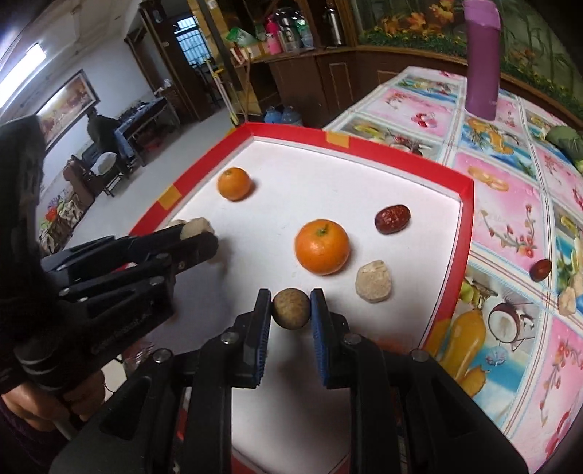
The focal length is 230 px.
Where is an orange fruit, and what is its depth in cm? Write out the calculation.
Pixel: (323, 244)
Opposite edges: (294, 247), (349, 247)
Size in the image = 349 − 294 = 55 px
Real size ≈ 3.4 cm
Depth = focal length × real size ÷ size in the image = 230 × 3.4 ÷ 55 = 14.2 cm
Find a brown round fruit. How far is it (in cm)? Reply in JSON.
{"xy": [290, 308], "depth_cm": 10.6}
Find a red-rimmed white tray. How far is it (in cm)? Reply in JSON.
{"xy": [290, 425], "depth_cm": 9.8}
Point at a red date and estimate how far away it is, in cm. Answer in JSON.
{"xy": [391, 219], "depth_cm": 14.7}
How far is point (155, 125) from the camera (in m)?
3.171
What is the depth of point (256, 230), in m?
0.185
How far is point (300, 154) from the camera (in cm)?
23.4
